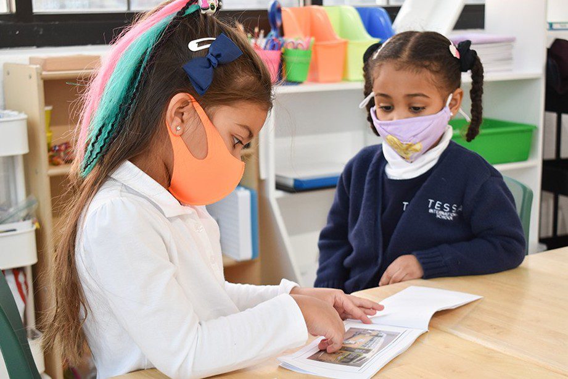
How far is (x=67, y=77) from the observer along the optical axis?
2174mm

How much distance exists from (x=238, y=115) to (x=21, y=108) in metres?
1.41

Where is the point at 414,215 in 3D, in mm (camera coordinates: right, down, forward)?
(294, 59, 1580)

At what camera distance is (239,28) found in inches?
48.2

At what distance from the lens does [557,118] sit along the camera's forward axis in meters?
3.30

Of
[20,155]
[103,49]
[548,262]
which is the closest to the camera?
[548,262]

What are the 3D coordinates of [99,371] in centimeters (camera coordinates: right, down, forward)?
(-29, 28, 110)

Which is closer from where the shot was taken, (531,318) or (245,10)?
(531,318)

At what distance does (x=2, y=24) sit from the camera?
2455mm

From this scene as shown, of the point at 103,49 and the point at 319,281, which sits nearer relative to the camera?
the point at 319,281

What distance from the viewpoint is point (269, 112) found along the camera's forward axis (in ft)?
3.98

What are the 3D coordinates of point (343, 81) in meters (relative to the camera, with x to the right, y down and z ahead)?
(0.23, -0.42, 2.73)

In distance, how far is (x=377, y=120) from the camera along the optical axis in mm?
1685

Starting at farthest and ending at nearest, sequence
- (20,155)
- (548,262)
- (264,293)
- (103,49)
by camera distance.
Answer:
1. (103,49)
2. (20,155)
3. (548,262)
4. (264,293)

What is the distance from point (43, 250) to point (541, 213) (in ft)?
8.20

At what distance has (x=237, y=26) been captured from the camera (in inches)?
49.6

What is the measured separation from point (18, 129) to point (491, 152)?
1.90m

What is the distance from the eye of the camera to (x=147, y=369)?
1040mm

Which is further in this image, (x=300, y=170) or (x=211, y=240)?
(x=300, y=170)

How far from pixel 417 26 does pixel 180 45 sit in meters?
1.89

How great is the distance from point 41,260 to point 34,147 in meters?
0.37

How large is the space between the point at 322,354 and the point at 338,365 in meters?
0.05

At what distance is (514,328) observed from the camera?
119 centimetres
